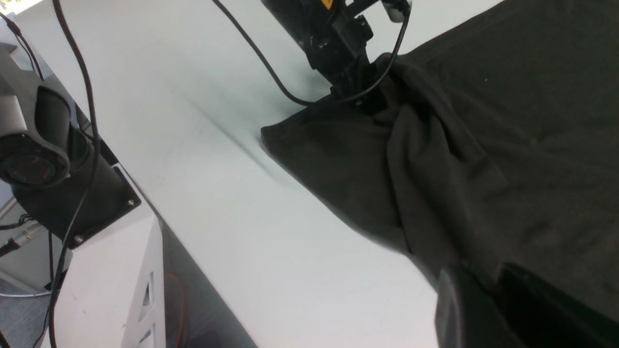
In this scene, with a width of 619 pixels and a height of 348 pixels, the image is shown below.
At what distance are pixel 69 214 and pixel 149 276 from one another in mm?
109

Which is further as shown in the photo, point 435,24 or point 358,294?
point 435,24

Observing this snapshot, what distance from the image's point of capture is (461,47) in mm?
581

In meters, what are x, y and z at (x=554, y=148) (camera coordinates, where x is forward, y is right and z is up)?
(0.467, 0.249, 0.035)

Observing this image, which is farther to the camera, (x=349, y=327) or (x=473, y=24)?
(x=473, y=24)

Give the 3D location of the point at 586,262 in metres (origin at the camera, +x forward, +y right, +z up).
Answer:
(0.393, 0.239, -0.072)

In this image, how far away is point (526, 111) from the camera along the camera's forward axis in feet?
1.64

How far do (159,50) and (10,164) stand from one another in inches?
14.88

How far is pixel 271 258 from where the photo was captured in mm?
459

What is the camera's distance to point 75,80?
0.71 m

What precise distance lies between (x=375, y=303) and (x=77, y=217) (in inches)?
13.21

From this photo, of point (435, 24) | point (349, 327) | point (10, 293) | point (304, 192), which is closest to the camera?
point (349, 327)

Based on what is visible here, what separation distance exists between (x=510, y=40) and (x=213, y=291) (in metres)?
0.48

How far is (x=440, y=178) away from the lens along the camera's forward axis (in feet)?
1.54

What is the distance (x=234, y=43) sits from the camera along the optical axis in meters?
0.69

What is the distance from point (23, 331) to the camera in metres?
1.33

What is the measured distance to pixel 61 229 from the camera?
1.596 ft

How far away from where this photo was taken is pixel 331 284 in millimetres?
429

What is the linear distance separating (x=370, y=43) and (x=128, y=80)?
37.8cm

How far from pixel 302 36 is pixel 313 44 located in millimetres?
13

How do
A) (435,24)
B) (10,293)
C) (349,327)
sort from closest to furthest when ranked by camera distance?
(349,327) < (435,24) < (10,293)

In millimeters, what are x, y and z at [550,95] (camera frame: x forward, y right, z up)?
(506, 266, 99)
